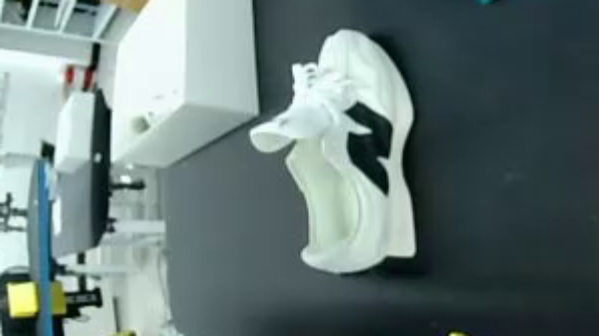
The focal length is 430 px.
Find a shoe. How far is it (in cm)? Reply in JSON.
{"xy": [347, 121], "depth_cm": 43.9}
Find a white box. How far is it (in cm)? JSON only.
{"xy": [187, 61], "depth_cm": 61.6}
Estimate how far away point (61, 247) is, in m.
2.118
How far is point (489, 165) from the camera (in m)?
0.394
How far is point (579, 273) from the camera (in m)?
0.315
